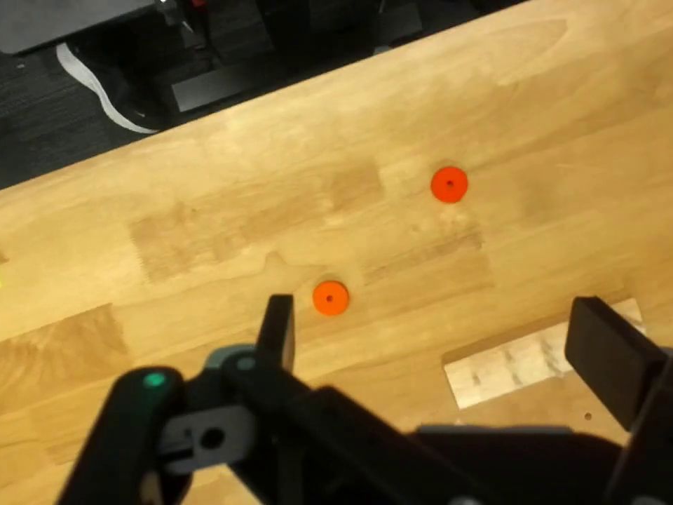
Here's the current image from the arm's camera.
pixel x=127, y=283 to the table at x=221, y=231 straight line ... 11.8 cm
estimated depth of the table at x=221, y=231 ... 54.6 cm
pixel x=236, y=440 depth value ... 11.5 cm
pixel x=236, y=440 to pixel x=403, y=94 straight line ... 46.4 cm
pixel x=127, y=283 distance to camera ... 55.5 cm
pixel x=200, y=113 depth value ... 126.6 cm
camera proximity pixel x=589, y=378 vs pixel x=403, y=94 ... pixel x=589, y=378
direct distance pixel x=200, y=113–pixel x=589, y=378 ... 124.9 cm
